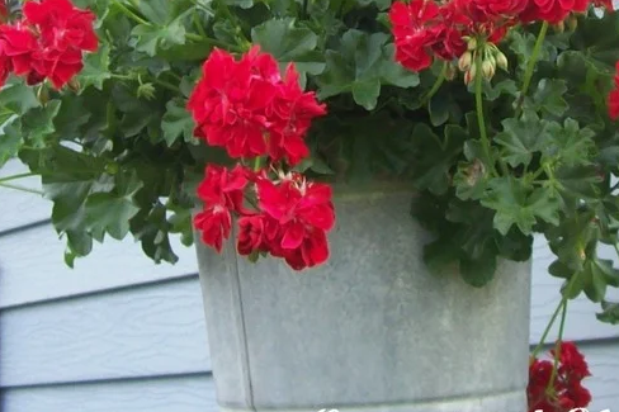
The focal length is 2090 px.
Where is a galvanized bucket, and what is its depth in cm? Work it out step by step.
Location: (362, 336)
Opposite edges: (209, 346), (529, 328)
Apparent size = sqrt((529 - 209)**2 + (346 - 328)**2) = 321 px
Actual size ~ 26.0 cm
Distance = focal length * actual size / apparent size = 2090 * 26.0 / 321 = 169.3 cm
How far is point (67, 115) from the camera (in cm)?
174.6
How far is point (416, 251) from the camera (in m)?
1.70
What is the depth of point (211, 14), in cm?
171.7
